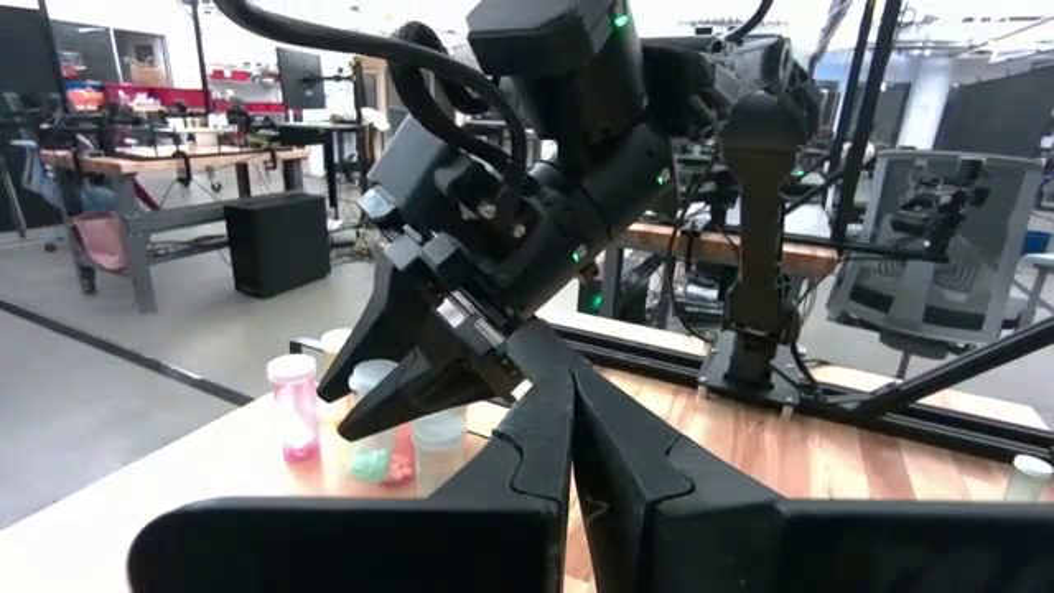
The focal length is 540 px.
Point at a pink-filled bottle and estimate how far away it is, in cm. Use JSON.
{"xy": [290, 369], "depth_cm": 31.0}
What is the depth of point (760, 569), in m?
0.038
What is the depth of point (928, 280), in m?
1.818
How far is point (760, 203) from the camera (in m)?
0.549
